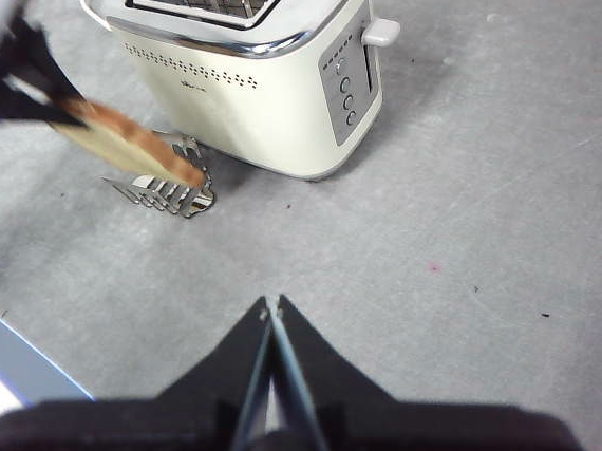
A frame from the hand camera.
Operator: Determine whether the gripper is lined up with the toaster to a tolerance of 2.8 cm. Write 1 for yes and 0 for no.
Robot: 0
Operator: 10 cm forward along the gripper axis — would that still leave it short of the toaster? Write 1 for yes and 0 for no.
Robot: 1
